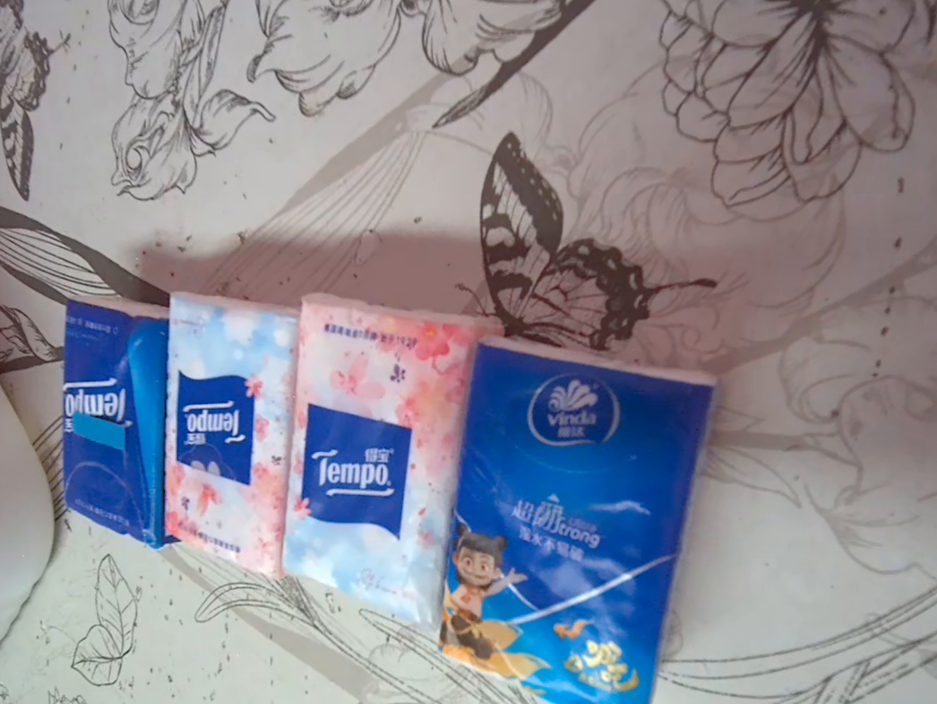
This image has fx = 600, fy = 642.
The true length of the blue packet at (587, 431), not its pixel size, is seven centimetres.
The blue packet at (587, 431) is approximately five centimetres in width.
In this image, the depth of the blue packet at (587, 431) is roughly thirteen centimetres.
